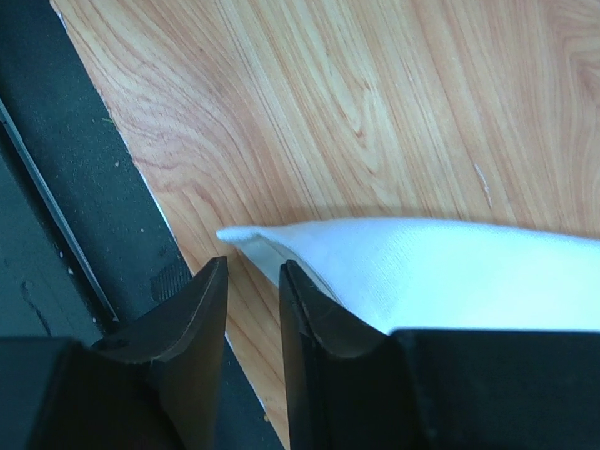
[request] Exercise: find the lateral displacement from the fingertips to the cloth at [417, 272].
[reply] 6.3 centimetres right
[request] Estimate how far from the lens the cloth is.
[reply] 15.1 centimetres
